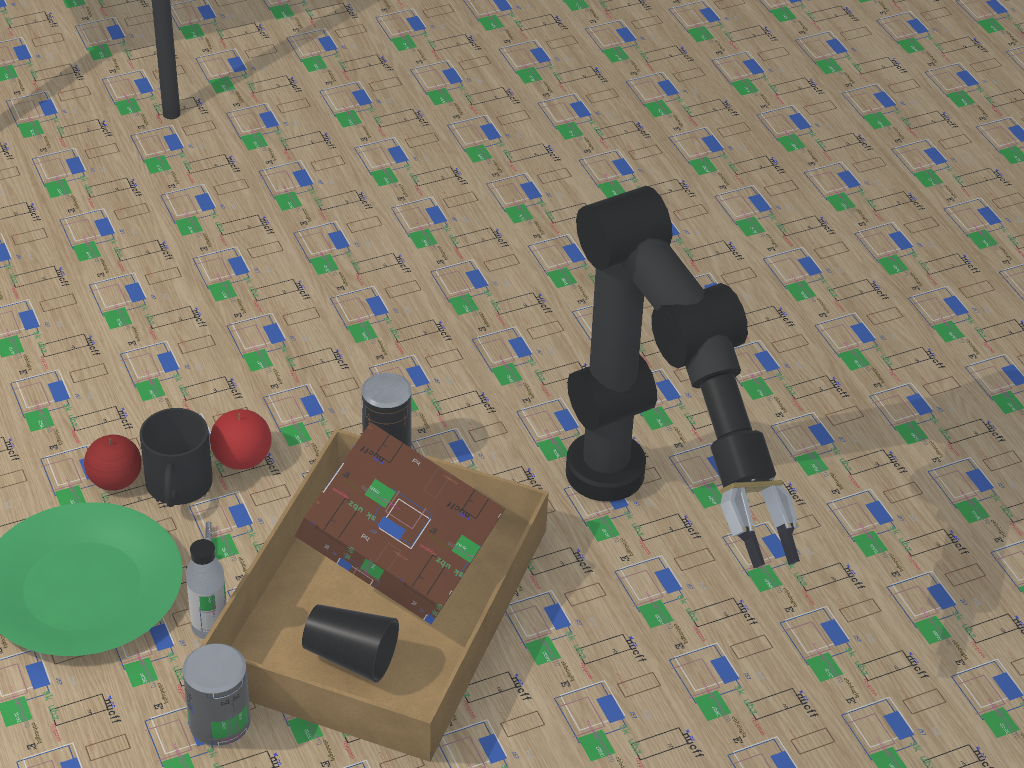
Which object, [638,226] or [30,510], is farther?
[30,510]

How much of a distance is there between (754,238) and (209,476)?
0.935 meters

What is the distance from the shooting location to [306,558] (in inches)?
113.92

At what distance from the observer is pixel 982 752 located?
2.708 m

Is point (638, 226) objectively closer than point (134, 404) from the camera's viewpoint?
Yes

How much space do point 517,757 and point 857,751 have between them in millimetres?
410

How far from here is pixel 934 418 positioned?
311.6 cm

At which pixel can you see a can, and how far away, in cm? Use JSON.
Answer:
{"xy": [216, 694], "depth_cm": 260.7}

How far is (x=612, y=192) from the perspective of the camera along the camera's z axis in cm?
344.8

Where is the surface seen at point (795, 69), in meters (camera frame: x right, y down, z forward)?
(0.466, -0.517, 3.690)

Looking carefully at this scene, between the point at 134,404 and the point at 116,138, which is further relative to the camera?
the point at 116,138

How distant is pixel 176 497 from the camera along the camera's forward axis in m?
2.936

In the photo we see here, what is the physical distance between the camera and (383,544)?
272.7cm

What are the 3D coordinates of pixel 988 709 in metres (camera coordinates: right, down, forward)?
(0.585, 0.400, 2.755)

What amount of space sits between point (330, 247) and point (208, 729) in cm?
92.0

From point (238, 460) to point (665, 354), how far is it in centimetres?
60.8

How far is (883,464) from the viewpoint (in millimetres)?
3049

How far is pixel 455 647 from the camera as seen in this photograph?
2796 millimetres
